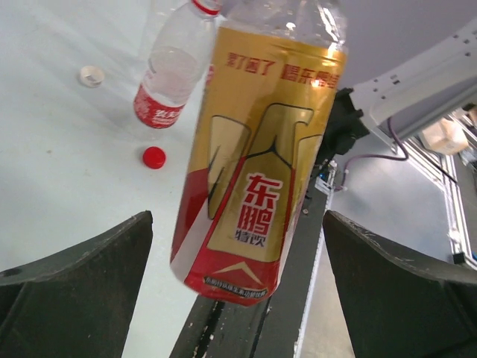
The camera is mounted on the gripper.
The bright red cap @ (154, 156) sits 0.412 m from the camera.
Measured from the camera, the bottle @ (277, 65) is 0.109 m away.
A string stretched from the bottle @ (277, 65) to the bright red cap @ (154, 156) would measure 0.332 m.
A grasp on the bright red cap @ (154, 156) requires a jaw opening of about 0.031 m.
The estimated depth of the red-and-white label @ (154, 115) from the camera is 0.373 m.
